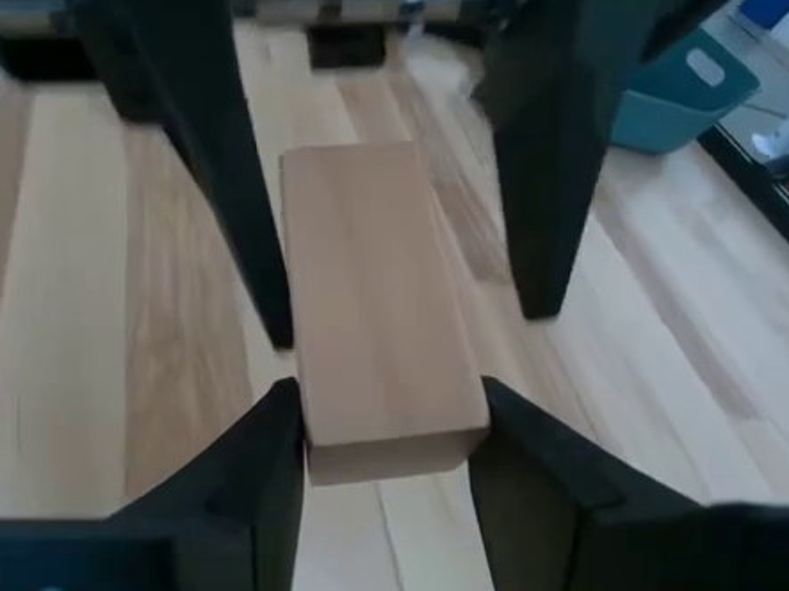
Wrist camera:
the long tan block measured length: 6.3 centimetres
estimated width of the long tan block: 2.8 centimetres
